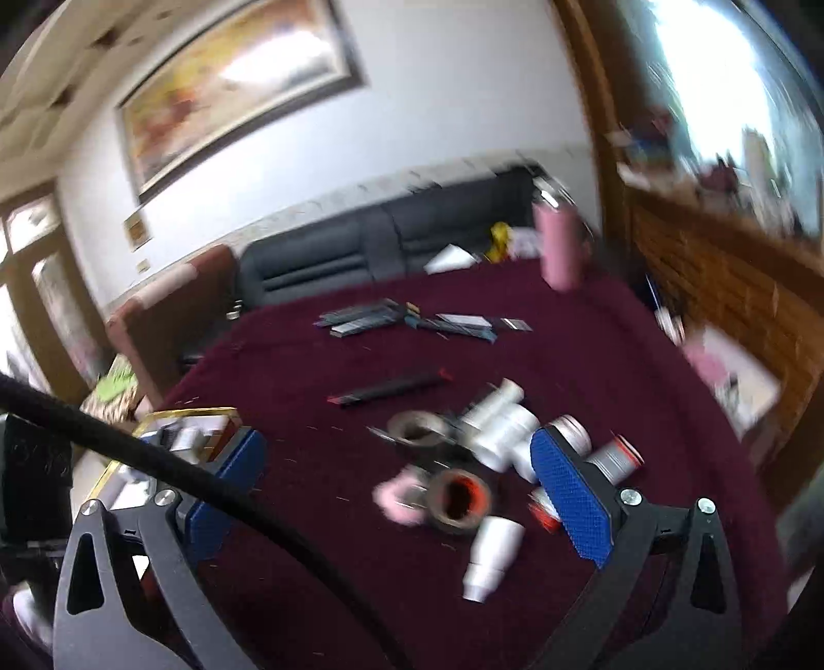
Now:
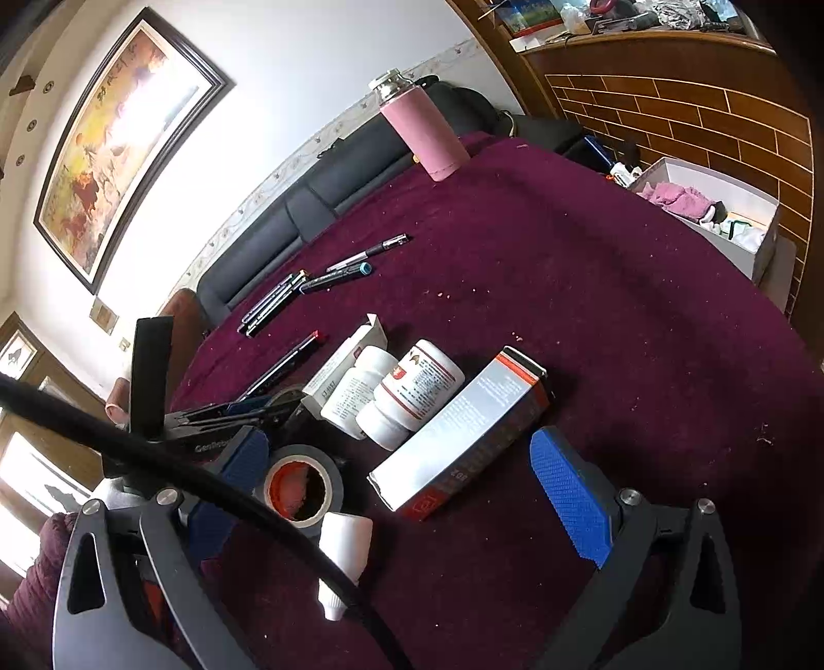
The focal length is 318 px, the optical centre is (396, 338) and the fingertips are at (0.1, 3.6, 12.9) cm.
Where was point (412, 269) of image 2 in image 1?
[535, 357]
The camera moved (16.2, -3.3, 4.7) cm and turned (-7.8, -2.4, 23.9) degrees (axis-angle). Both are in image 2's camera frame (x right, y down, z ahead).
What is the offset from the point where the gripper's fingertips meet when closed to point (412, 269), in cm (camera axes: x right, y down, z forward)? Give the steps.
In image 1: (535, 357)
Lens distortion: too large to triangulate
Depth by eye ≈ 31.3 cm
Right of the camera ≈ 1.7 cm
Down from the camera ≈ -6.9 cm
Offset = (right, down, depth) − fingertips = (1.7, -6.9, 31.3) − (0.1, 3.6, 12.9) = (1.6, -10.5, 18.4) cm
Would the fingertips close on that exact spot? no
